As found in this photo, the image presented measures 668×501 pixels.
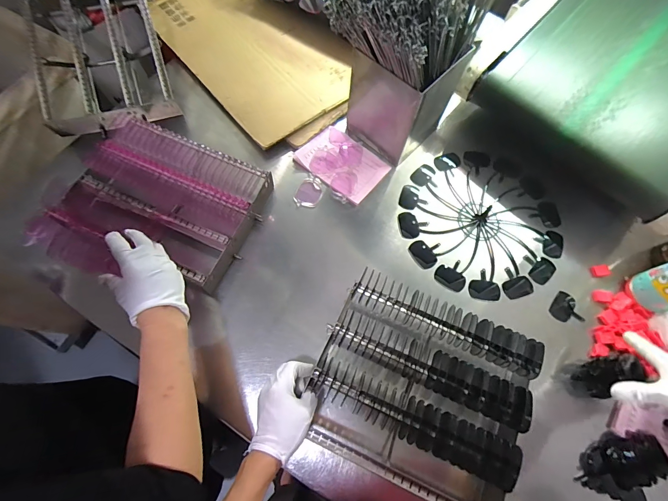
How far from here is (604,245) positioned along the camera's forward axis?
73.6cm

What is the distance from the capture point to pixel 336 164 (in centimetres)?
71.5

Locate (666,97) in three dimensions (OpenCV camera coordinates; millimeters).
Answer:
(615, -283, 616)

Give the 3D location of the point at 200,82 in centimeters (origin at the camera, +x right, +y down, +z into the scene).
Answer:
(-31.3, -39.4, 78.3)

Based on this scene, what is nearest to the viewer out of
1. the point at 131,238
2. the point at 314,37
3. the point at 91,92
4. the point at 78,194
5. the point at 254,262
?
the point at 131,238

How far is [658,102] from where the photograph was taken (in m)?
0.617

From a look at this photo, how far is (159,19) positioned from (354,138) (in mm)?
577

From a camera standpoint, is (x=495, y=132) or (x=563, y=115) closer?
(x=563, y=115)

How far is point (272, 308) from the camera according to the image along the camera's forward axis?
143.6 centimetres

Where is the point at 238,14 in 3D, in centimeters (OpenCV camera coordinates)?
(-24.1, -59.6, 84.0)

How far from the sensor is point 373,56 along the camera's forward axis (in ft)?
1.801

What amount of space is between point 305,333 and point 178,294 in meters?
1.177

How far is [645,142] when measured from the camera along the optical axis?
1.991 feet

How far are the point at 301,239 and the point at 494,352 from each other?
1225 millimetres

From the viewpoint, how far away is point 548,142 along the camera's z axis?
66.5 centimetres

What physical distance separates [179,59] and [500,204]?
0.801 metres

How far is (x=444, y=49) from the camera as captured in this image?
0.509 meters

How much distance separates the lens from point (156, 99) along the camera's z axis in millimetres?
846

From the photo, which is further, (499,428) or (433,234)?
(433,234)

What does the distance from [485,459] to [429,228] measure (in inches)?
15.68

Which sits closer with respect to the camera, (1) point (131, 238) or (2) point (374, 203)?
(1) point (131, 238)

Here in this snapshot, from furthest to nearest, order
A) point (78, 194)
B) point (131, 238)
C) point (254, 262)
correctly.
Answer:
point (254, 262) > point (78, 194) > point (131, 238)

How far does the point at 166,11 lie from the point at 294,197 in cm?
61.2
